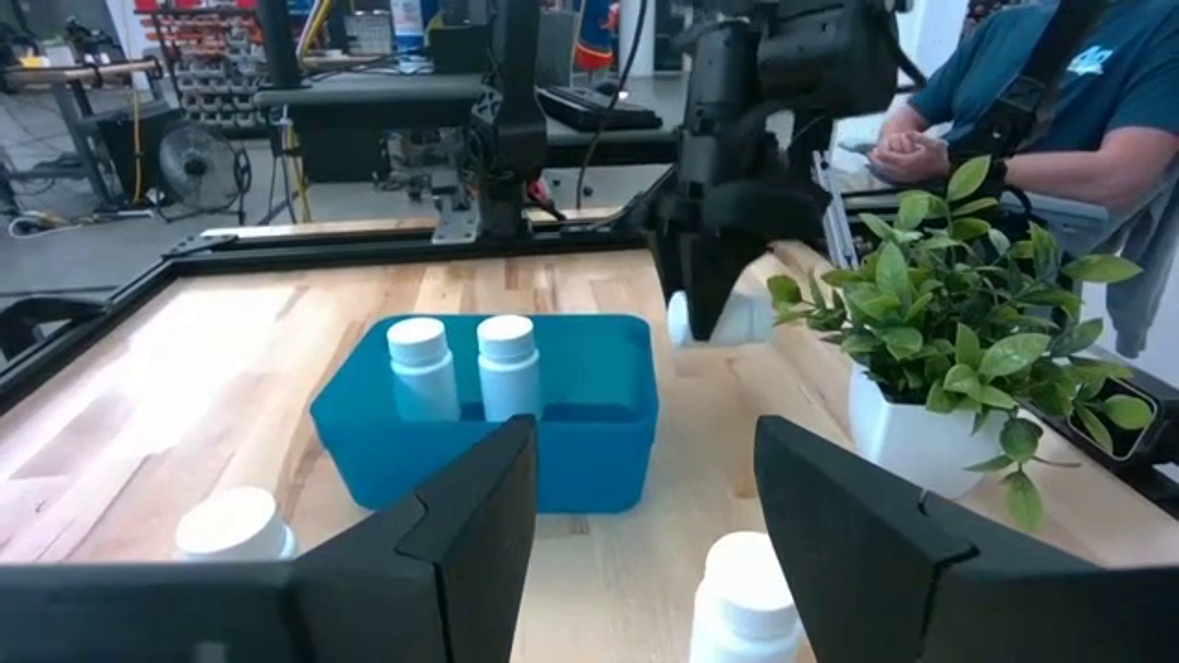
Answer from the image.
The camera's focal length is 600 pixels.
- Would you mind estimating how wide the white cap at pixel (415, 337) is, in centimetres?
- 3.3 cm.
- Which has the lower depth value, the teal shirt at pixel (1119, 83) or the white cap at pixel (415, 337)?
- The white cap.
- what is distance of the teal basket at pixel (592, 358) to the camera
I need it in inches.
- 16.4 in.
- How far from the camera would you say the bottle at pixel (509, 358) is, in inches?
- 14.8 in.
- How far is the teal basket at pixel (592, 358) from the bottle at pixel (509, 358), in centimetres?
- 6.6 cm.
